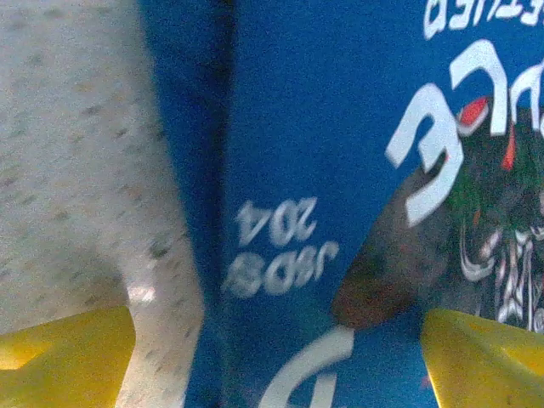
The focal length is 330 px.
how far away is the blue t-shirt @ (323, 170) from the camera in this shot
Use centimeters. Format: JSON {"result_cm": 6.9}
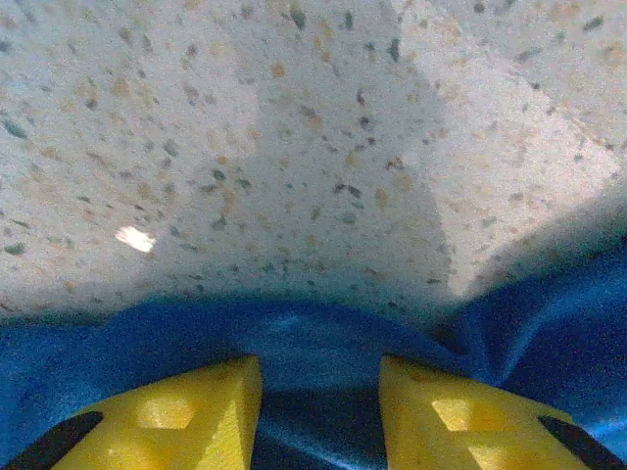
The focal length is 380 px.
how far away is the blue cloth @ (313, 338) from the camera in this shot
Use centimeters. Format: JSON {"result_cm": 8.4}
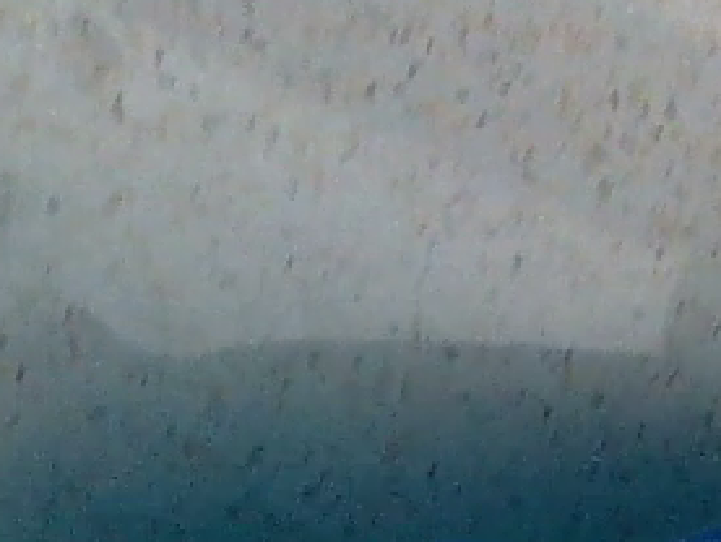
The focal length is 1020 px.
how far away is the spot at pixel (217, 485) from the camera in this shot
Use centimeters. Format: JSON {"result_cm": 20.2}
